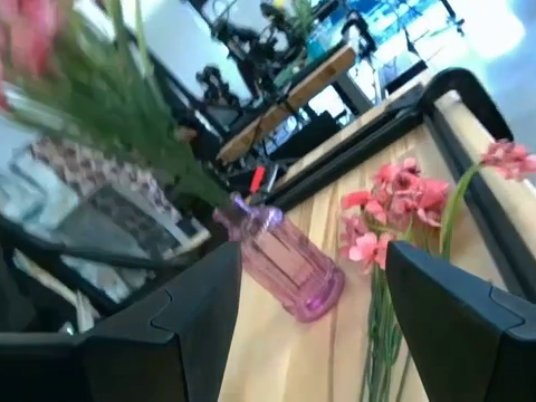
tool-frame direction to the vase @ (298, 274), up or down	down
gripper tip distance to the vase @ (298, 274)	212 mm
